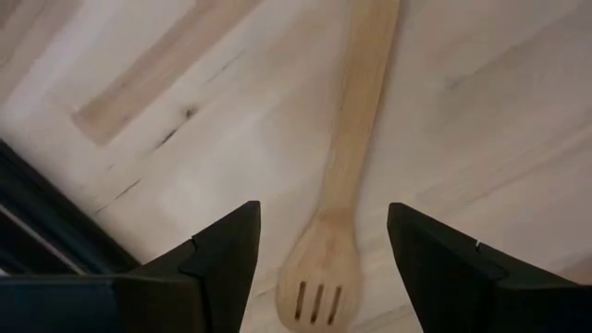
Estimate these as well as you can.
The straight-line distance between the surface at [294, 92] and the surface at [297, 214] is 3.1 inches.
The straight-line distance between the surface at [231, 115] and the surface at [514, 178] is 6.8 inches.
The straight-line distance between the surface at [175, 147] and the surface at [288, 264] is 4.5 inches.
